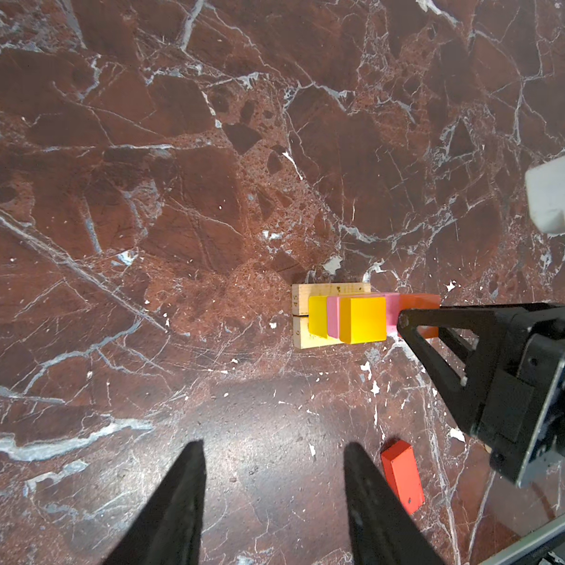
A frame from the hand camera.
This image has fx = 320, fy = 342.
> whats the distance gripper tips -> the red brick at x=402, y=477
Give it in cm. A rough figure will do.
28
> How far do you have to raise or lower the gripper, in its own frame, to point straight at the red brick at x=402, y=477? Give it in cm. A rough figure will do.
down by 21
